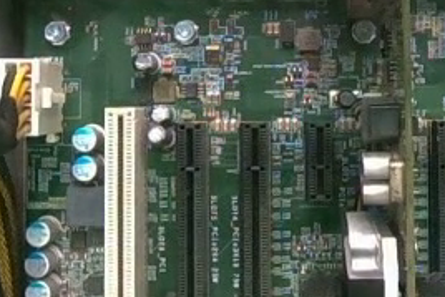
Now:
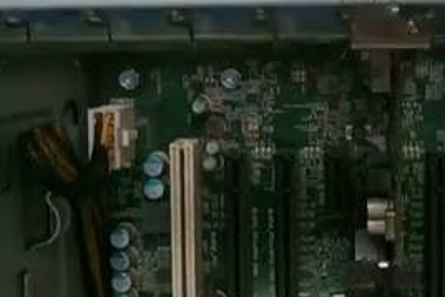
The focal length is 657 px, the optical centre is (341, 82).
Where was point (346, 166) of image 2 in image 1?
[330, 140]
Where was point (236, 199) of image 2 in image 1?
[190, 181]
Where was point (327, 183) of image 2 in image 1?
[307, 162]
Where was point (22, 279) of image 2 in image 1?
out of view
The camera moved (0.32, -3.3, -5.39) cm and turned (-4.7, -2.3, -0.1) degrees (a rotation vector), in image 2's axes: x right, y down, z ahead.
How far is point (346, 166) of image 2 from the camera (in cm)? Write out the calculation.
Same point in image 1: (330, 140)
Lens distortion: small
Without the rotation = (330, 140) rotated by (4.7, 2.3, 0.1) degrees = (356, 86)
Parallax in y = 86 − 166 = -80 px
Pixels from centre = 86 − 82 = 4 px
Depth = (focal length × move down − pixels from centre × move ahead) / parallax = (657 × (-3.3) − 4 × (-5.39)) / (-80) = (-2168.1 − (-21.56)) / (-80) = -2146.54 / (-80) = 26.8 cm
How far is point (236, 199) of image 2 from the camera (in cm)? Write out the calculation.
Same point in image 1: (190, 181)
Lens distortion: small
Without the rotation = (190, 181) rotated by (4.7, 2.3, 0.1) degrees = (219, 126)
Parallax in y = 126 − 199 = -73 px
Pixels from centre = 126 − 82 = 44 px
Depth = (focal length × move down − pixels from centre × move ahead) / parallax = (657 × (-3.3) − 44 × (-5.39)) / (-73) = (-2168.1 − (-237.16)) / (-73) = -1930.94 / (-73) = 26.5 cm
